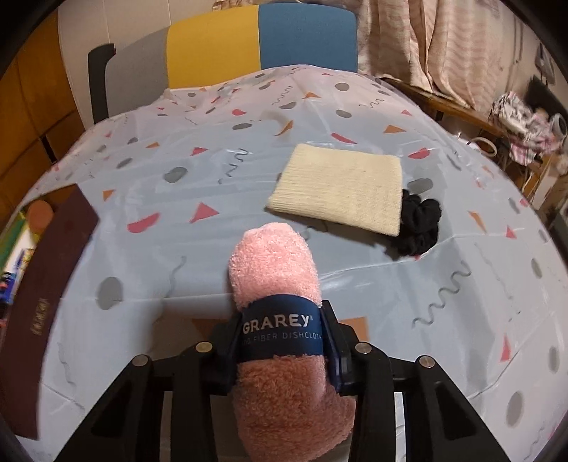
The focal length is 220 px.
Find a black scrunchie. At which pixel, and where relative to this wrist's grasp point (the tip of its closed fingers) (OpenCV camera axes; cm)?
(421,224), offset (9.1, -5.2, -0.6)

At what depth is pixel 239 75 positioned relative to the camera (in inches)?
24.42

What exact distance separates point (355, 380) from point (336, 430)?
29 mm

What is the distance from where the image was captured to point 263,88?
0.409m

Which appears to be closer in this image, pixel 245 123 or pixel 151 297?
pixel 151 297

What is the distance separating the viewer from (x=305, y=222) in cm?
17.4

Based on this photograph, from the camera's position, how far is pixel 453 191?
0.575 ft

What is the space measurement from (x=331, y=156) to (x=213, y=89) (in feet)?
2.266

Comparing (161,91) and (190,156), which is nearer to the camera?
(190,156)

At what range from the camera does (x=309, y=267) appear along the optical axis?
115mm

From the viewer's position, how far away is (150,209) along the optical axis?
191 mm

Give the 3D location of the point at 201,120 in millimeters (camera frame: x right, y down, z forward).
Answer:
(-199, -313, 443)

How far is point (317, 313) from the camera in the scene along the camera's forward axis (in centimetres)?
9.6

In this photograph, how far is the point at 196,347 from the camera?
0.244 feet

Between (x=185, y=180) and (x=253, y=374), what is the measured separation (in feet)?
0.692

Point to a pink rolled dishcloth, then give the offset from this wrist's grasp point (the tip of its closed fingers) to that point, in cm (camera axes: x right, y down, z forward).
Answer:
(273, 263), offset (-0.5, -2.9, -1.9)

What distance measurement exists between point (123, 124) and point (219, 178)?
0.482 m

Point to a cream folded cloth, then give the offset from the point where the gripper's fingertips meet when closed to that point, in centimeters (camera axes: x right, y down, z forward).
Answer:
[341,188], offset (4.4, -8.2, 2.9)

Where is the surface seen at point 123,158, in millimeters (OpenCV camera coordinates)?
(-271, -153, 276)

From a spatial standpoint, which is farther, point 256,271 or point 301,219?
point 301,219
